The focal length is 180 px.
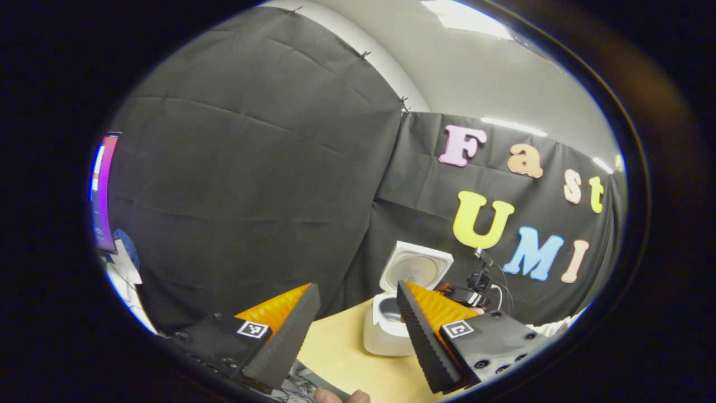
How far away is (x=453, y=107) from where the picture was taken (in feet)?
8.304

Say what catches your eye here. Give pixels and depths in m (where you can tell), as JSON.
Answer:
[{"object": "rice cooker", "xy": [386, 330], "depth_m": 0.410}, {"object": "lit screen", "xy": [102, 193]}]

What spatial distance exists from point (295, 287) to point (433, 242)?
900 mm

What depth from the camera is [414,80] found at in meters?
2.288

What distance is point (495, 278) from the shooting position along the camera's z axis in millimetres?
773

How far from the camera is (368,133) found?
1.076m

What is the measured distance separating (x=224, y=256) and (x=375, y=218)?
3.286 ft

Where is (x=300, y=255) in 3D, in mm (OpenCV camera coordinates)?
(-318, 304, 894)

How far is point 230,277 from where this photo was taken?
57.4 cm

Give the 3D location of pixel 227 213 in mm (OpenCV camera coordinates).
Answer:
(-494, 33, 540)

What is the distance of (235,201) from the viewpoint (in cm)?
55.8

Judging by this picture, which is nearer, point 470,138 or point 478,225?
point 478,225

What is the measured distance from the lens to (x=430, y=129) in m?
1.204

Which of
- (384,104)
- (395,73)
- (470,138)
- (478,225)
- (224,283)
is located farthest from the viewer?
(395,73)

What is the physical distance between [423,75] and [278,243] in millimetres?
3266

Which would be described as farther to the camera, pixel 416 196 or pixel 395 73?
pixel 395 73

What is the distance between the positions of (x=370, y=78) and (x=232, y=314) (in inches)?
70.73

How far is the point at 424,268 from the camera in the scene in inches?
26.72
